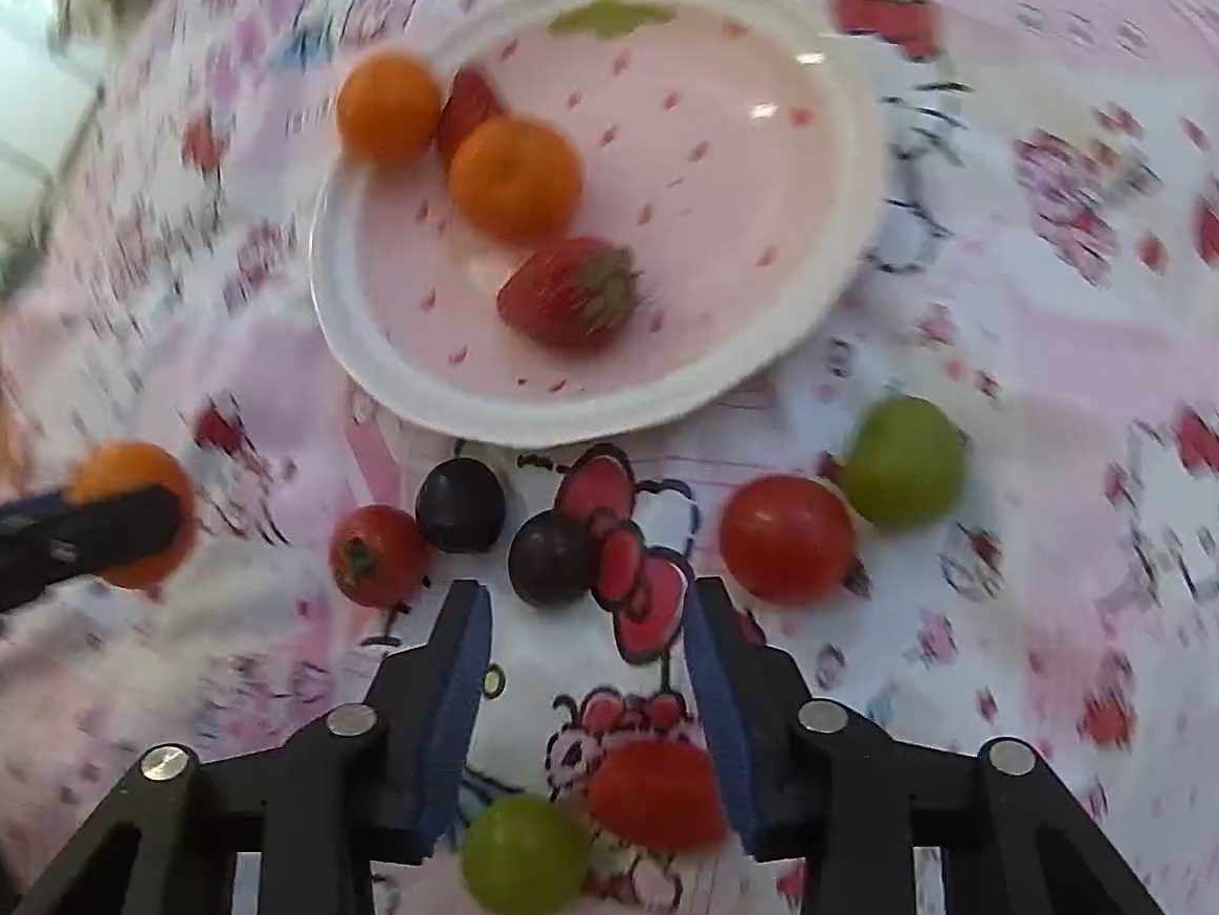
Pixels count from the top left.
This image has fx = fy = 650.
> If a vertical line swept across the image from left to right, which would it hit last: the red tomato at pixel 655,791 or the orange at pixel 130,471?
[a] the red tomato
[b] the orange
[a] the red tomato
> Spin the picture half a turn in its own plane. Which side of the dark grape at pixel 553,561 is the orange at pixel 130,471 on then, right or left?
[a] right
[b] left
[a] right
> Turn the image a quarter turn counterclockwise. Which of the green grape at pixel 525,853 or the dark grape at pixel 553,561 would then be further left?
[a] the green grape
[b] the dark grape
[b] the dark grape
